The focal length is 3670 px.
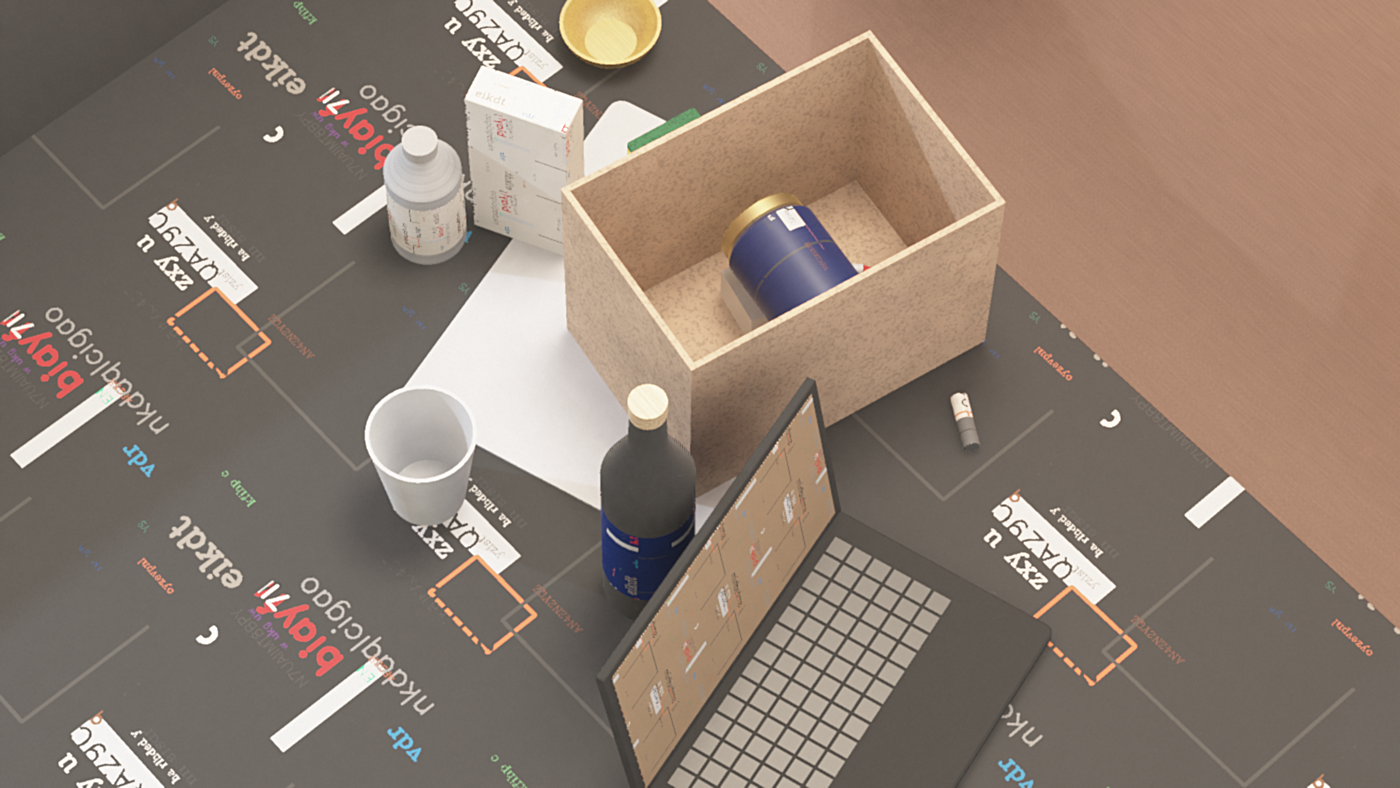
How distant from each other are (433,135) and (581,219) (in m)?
0.198

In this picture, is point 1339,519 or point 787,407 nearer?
point 787,407

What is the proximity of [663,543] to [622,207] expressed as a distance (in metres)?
0.307

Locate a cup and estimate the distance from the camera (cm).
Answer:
(423, 451), 309.2 cm

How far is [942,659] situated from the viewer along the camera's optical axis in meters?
3.005

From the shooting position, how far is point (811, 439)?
295.7cm

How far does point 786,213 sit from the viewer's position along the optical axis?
10.104 ft

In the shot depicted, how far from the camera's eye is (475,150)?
3114 mm

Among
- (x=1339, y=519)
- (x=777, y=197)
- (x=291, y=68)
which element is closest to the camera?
(x=777, y=197)

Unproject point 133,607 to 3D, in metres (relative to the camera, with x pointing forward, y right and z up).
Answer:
(3.034, -0.468, -0.176)

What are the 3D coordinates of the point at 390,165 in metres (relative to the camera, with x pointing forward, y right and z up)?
(3.122, -0.263, 0.194)

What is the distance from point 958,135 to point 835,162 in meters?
0.595

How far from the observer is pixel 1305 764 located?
2.975 meters

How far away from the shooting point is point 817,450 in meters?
2.977

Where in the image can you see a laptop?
(810,644)

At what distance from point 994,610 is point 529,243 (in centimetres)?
53.2

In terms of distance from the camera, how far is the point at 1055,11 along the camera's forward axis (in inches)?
136.10

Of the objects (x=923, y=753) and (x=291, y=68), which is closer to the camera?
(x=923, y=753)

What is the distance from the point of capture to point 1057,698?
9.848 feet
